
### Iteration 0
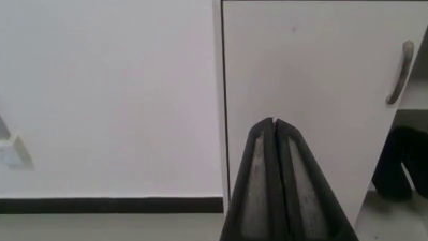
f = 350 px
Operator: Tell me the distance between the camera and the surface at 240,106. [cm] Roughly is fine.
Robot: about 44 centimetres
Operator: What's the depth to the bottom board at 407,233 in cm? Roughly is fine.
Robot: about 78 centimetres
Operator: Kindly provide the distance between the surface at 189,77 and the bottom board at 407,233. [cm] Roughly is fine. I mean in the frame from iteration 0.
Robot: about 62 centimetres

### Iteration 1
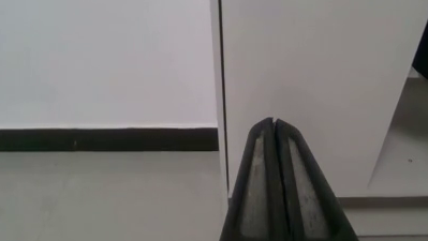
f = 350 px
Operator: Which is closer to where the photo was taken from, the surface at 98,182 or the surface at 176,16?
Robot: the surface at 176,16
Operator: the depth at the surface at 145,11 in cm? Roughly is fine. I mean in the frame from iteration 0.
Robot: about 66 centimetres

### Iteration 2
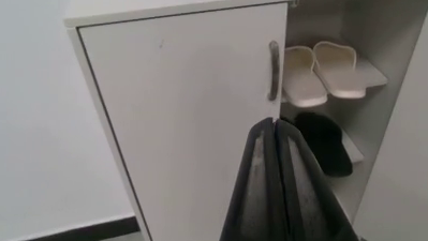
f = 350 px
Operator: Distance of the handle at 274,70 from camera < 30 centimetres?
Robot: nope
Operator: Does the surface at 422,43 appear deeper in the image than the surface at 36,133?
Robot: nope
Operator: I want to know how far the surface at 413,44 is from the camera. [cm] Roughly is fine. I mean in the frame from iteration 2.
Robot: about 51 centimetres
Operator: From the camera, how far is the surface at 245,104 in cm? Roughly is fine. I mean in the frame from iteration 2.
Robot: about 47 centimetres
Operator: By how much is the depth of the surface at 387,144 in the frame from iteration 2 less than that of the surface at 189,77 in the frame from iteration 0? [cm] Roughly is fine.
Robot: 13 centimetres
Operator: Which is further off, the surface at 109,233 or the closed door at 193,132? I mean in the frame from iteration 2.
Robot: the surface at 109,233
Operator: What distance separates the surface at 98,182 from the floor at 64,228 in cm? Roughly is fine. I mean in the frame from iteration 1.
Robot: about 12 centimetres
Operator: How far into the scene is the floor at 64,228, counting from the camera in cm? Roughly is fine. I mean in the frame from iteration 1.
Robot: about 71 centimetres
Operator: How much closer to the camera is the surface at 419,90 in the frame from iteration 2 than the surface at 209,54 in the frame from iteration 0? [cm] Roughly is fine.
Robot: 18 centimetres
